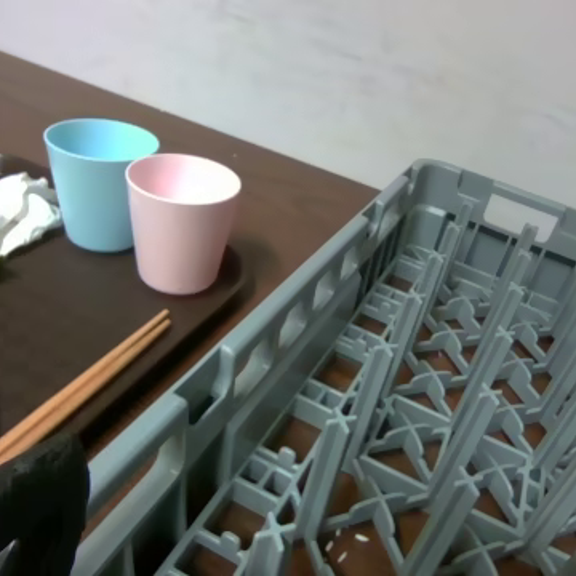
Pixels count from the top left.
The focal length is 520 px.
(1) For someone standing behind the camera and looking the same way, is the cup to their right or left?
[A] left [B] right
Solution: [A] left
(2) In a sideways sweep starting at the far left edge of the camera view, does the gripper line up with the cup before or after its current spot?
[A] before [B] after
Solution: [A] before
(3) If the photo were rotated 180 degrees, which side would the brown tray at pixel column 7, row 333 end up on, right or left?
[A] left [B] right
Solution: [B] right
